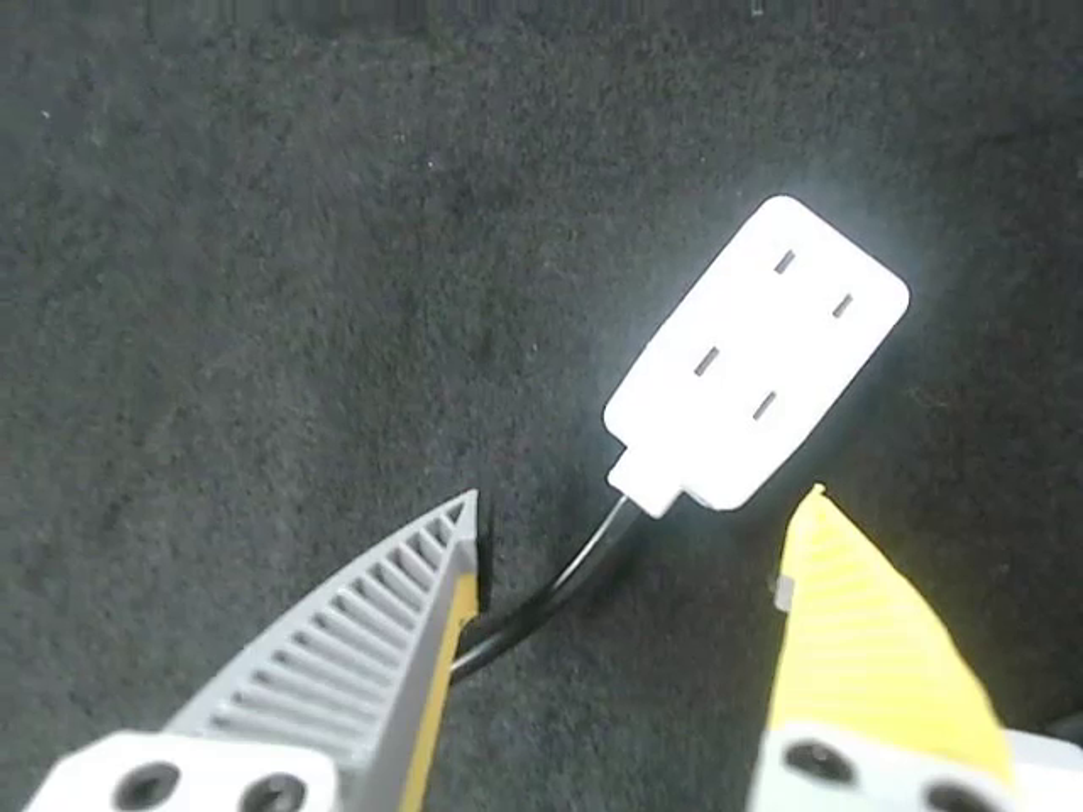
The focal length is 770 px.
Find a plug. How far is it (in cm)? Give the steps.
Position in the image: (787, 313)
Endpoints: (637, 503), (847, 239)
Span in the image = √((847 − 637)² + (503 − 239)²) = 337 px
Physical span ≈ 5.6 cm
Distance from the camera = focal length × physical span / span in the image = 770 × 5.6 / 337 = 12.8 cm
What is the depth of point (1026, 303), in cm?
14.3
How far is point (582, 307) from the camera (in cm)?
14.9
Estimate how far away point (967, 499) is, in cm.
14.3
